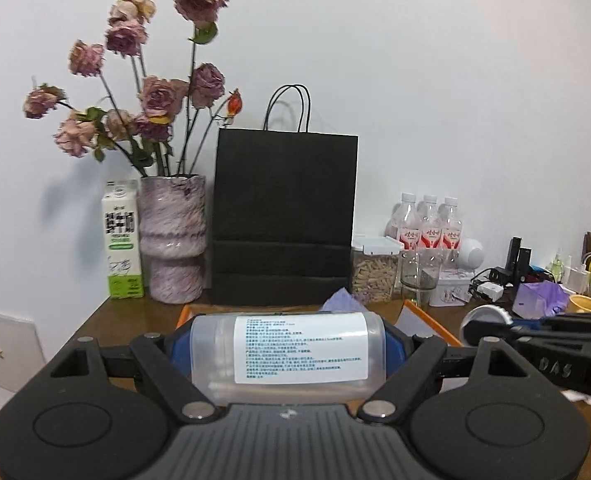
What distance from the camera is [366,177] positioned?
666 millimetres

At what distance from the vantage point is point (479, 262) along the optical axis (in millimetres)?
678

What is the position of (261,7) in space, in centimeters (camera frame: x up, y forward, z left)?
(52.1, 54.6, 7.3)

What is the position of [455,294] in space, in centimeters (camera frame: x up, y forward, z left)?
(-11.7, 60.4, -34.9)

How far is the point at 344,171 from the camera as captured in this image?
0.538 m

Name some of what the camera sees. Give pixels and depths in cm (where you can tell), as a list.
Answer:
- yellow mug (586, 304)
- clear plastic jar (292, 349)
- black paper bag (284, 219): 55.2 cm
- cap (485, 318): 17.7 cm
- milk carton (123, 240): 53.1 cm

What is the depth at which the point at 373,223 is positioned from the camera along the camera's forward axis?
691 mm

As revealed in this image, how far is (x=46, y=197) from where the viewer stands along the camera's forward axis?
0.576 metres

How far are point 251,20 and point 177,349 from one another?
0.688m

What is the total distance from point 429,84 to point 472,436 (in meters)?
0.775

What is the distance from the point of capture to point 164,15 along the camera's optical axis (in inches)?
20.37

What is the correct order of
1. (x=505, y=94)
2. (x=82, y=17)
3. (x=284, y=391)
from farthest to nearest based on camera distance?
(x=505, y=94) > (x=82, y=17) > (x=284, y=391)

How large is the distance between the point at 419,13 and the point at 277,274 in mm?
730

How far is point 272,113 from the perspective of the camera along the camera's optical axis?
0.611 m

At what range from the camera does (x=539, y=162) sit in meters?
0.718

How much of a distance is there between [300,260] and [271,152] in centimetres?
20.2

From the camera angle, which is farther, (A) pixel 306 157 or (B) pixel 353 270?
(B) pixel 353 270

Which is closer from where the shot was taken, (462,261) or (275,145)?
(275,145)
